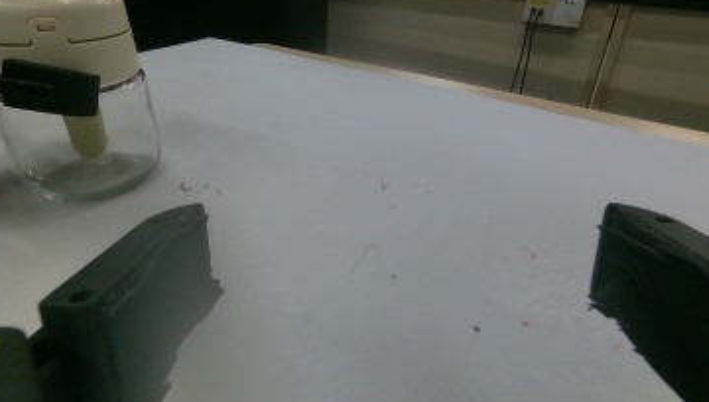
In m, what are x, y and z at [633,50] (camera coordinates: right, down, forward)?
(0.830, -0.448, 1.242)

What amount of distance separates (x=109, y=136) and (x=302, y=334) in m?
0.171

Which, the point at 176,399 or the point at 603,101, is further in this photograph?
the point at 603,101

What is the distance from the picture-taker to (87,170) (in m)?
0.256

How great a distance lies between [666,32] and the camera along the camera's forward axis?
118.2 cm

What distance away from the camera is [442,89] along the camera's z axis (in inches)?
18.16

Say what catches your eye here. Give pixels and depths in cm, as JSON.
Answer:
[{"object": "jar", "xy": [52, 40], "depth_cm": 21.7}, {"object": "wall socket", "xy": [552, 10], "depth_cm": 128.2}]

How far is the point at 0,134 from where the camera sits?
241 mm

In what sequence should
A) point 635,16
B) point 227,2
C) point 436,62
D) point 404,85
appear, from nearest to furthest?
point 404,85, point 227,2, point 635,16, point 436,62

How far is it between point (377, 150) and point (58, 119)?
0.205 m

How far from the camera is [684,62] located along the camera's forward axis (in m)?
1.191

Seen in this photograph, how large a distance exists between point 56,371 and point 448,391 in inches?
5.26

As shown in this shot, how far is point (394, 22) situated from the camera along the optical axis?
61.37 inches

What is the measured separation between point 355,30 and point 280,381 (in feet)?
5.457

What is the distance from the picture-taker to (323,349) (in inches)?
6.87

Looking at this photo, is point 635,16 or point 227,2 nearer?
point 227,2

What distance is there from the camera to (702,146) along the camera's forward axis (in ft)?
1.160

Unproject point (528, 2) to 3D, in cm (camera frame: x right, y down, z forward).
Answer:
(54.2, -61.5, 130.2)
